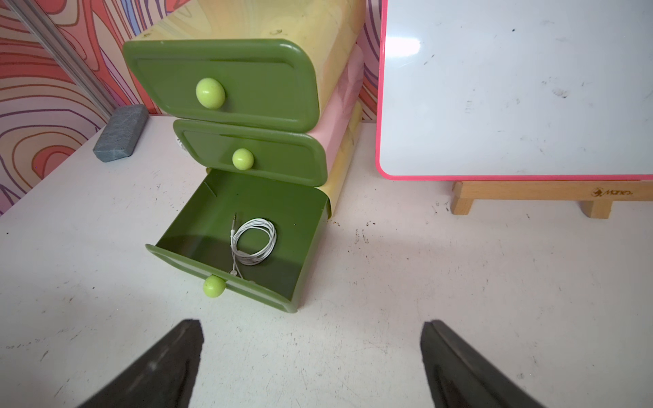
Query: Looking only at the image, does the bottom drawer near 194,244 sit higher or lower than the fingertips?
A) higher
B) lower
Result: A
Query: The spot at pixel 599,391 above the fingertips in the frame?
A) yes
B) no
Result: B
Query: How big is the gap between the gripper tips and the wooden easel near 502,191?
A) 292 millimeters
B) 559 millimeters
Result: A
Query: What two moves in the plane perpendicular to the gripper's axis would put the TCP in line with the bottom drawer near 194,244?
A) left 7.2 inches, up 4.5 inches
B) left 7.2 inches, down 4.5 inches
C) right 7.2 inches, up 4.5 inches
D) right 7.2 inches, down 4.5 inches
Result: B
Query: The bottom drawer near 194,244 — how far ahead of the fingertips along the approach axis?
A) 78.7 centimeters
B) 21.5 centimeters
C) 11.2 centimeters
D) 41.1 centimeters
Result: B
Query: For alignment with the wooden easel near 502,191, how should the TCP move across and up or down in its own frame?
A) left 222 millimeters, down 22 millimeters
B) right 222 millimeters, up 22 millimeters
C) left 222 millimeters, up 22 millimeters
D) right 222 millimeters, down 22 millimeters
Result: D
